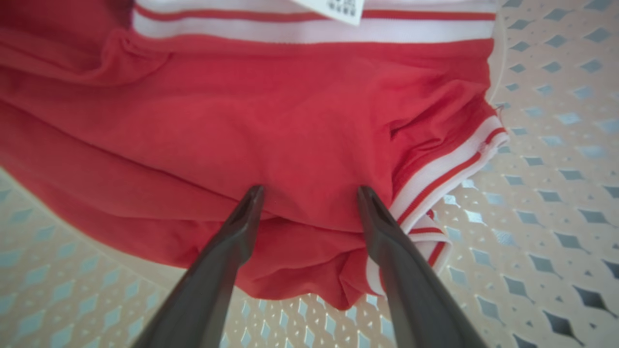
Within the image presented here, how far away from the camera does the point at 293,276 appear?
13.7 centimetres

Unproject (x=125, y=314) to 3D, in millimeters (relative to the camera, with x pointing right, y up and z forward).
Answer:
(-109, -76, 131)

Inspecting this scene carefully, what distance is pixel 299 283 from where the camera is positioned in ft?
0.447

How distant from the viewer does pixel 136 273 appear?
0.149 meters

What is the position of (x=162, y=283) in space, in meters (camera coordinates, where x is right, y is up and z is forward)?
(-0.103, -0.069, 0.159)

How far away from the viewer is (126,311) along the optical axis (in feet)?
0.435

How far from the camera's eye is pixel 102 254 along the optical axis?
5.39 inches

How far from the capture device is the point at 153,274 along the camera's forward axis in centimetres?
15.6

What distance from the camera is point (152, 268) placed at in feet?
0.511

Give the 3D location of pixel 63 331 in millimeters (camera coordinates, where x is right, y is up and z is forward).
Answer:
(-120, -71, 103)

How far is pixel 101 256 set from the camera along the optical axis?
5.35 inches

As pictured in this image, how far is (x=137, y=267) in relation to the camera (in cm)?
15.1
